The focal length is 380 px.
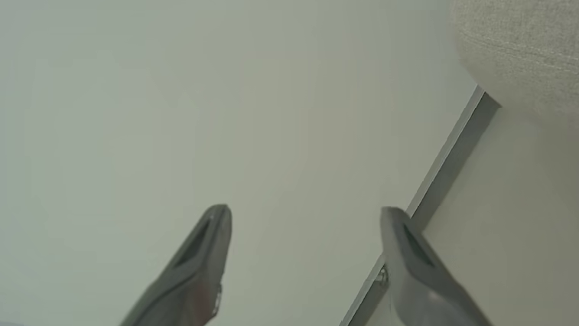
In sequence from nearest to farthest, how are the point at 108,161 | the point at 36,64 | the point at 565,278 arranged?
1. the point at 565,278
2. the point at 36,64
3. the point at 108,161

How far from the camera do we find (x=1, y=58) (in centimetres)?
56.2

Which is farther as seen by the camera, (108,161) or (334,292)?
(334,292)

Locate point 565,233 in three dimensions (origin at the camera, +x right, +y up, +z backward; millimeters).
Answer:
(391, -99, -515)

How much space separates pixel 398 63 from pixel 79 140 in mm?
553

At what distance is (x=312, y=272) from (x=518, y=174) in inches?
17.37

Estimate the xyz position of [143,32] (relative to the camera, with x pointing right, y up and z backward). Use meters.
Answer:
(-0.222, 0.198, -0.581)

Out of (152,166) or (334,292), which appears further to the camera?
(334,292)

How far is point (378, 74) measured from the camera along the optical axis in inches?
25.53

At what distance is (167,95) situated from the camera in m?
0.622

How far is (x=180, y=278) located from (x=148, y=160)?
2.038ft

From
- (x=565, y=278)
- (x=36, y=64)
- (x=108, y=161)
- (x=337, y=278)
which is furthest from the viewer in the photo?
(x=337, y=278)

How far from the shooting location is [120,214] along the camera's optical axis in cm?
69.3

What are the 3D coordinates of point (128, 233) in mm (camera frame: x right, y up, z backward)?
(-309, -136, -711)

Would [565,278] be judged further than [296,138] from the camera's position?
No

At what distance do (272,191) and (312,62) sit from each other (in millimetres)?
248

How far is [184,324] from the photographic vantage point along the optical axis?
7.6 centimetres

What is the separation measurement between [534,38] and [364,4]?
1.299 ft

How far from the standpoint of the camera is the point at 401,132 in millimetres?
696

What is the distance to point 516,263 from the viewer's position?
57.5cm

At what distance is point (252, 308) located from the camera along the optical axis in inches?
32.63

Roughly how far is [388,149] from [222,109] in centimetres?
31.3

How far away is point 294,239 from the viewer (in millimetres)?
767
